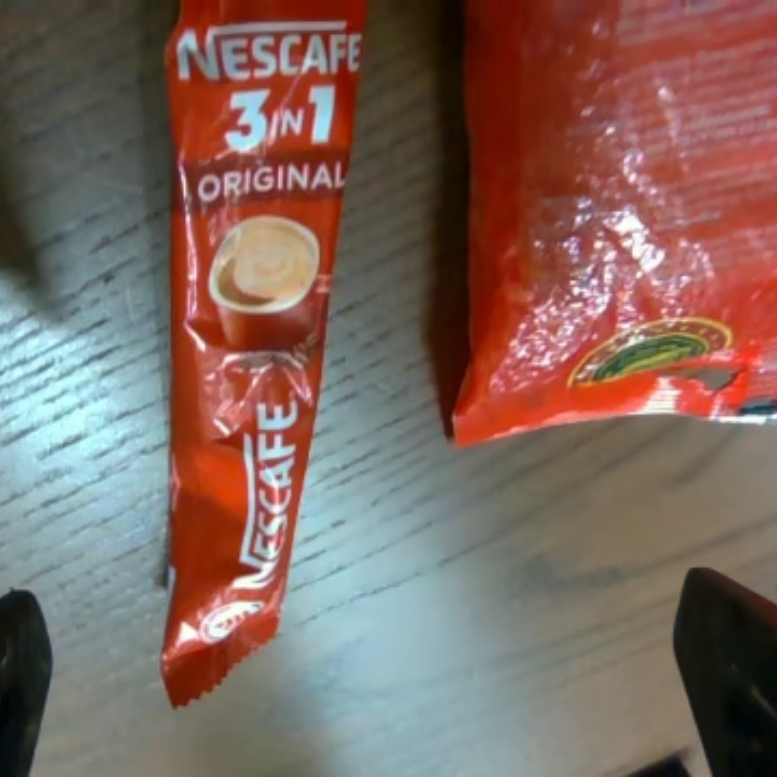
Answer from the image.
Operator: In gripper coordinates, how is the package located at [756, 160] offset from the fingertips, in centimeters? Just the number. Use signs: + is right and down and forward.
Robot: [6.0, -5.9, 3.5]
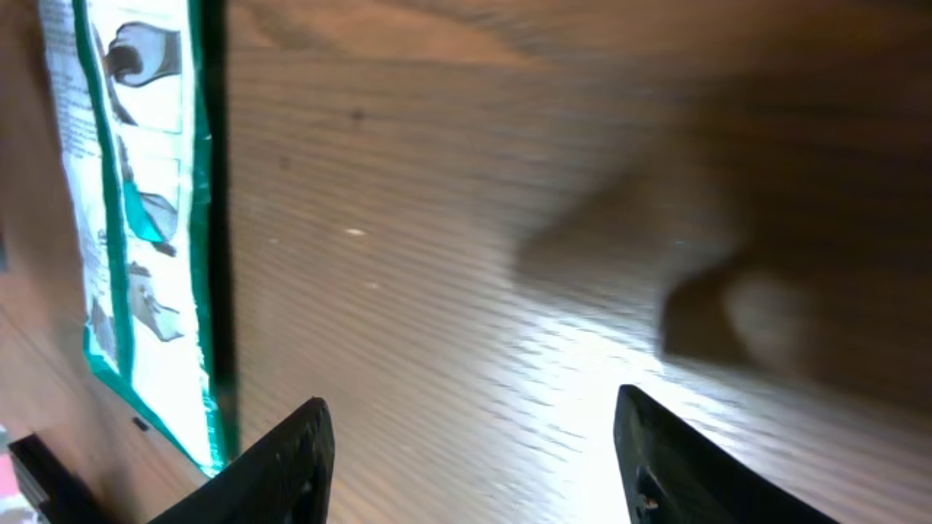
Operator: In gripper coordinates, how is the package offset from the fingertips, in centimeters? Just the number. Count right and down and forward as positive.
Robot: [-11.7, -7.2, 10.3]
